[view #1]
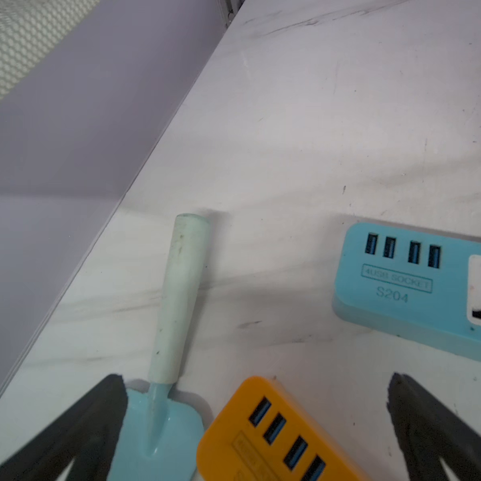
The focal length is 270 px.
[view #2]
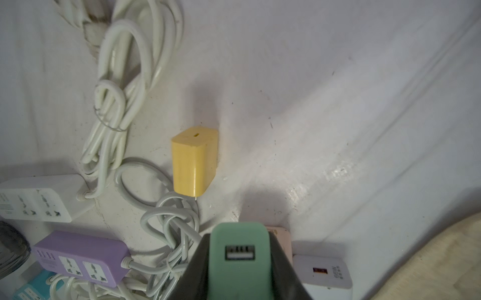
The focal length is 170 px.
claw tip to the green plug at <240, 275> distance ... 0.024 metres
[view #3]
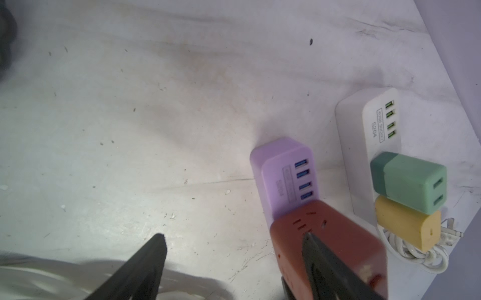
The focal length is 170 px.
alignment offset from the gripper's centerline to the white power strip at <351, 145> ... Right 0.129 metres / up 0.004 metres
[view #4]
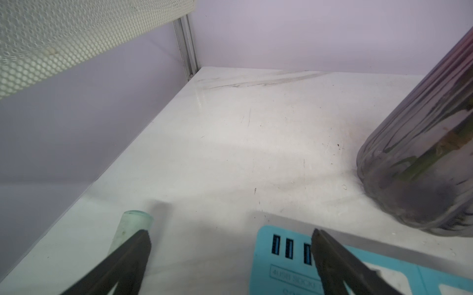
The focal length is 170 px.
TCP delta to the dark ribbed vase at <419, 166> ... Right 0.139 metres / up 0.019 metres / forward 0.041 metres
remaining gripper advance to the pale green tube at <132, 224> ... 0.032 metres
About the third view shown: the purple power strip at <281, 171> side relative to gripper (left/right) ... Right
